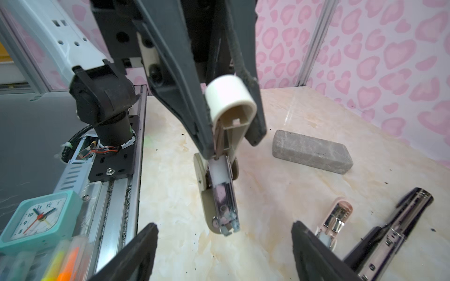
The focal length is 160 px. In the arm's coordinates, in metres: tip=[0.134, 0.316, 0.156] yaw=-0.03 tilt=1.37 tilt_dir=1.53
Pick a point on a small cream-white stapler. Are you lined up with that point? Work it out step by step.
Small cream-white stapler: at (223, 192)
Spot straight below the gripper: below the picture
Gap right in the picture ~ 0.000 m
Gap up in the picture ~ 0.023 m
Picture right, in the arm's axes = (cos(yaw), sin(yaw)) = (cos(-0.03), sin(-0.03)) = (1.000, -0.030)
Picture up, in the arm's axes = (-sin(yaw), cos(yaw)) = (0.030, 1.000)
Move = gap right * picture right + gap up * picture up = 0.000 * (1.000, -0.030) + 0.023 * (0.030, 1.000) = (0.001, 0.023) m
New position = tip + move = (0.134, 0.316) + (0.001, 0.023) = (0.135, 0.339) m
Length of the move = sqrt(0.001**2 + 0.023**2) = 0.023 m
Lined up (within 0.02 m)? 0.023 >= 0.02, so no
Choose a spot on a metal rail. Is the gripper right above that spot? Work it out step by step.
Metal rail: at (114, 199)
Spot straight below the gripper: below the picture
Gap right in the picture ~ -0.173 m
Gap up in the picture ~ 0.109 m
Picture right, in the arm's axes = (cos(yaw), sin(yaw)) = (cos(-0.03), sin(-0.03)) = (1.000, -0.030)
Picture up, in the arm's axes = (-sin(yaw), cos(yaw)) = (0.030, 1.000)
Move = gap right * picture right + gap up * picture up = -0.173 * (1.000, -0.030) + 0.109 * (0.030, 1.000) = (-0.170, 0.114) m
New position = tip + move = (0.134, 0.316) + (-0.170, 0.114) = (-0.036, 0.430) m
Length of the move = sqrt((-0.170)**2 + 0.114**2) = 0.205 m
Lined up (within 0.02 m)? 0.205 >= 0.02, so no
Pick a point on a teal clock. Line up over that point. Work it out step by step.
Teal clock: at (36, 218)
Spot straight below the gripper: below the picture
Gap right in the picture ~ -0.236 m
Gap up in the picture ~ 0.061 m
Picture right, in the arm's axes = (cos(yaw), sin(yaw)) = (cos(-0.03), sin(-0.03)) = (1.000, -0.030)
Picture up, in the arm's axes = (-sin(yaw), cos(yaw)) = (0.030, 1.000)
Move = gap right * picture right + gap up * picture up = -0.236 * (1.000, -0.030) + 0.061 * (0.030, 1.000) = (-0.234, 0.068) m
New position = tip + move = (0.134, 0.316) + (-0.234, 0.068) = (-0.100, 0.384) m
Length of the move = sqrt((-0.234)**2 + 0.068**2) = 0.244 m
Already lined up (within 0.02 m)? 0.244 >= 0.02, so no
